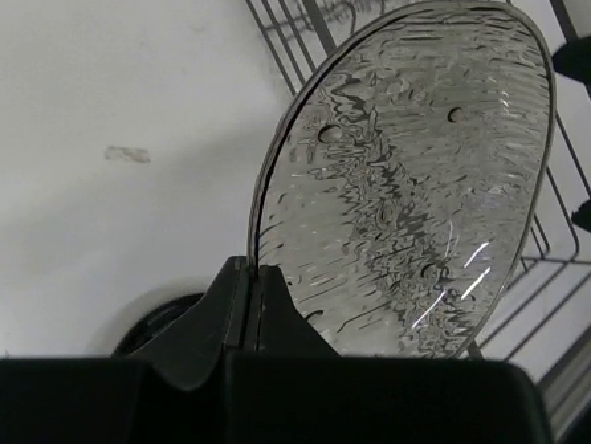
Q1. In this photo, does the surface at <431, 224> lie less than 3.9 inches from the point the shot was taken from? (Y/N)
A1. N.

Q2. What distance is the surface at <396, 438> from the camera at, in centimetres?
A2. The surface at <396, 438> sits about 3.1 centimetres away.

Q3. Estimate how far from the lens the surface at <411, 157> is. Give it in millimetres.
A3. Around 178 millimetres.

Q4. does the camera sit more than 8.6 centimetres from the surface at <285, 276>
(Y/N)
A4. Y.

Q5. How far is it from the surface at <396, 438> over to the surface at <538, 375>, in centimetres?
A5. Somewhere around 57.9 centimetres.

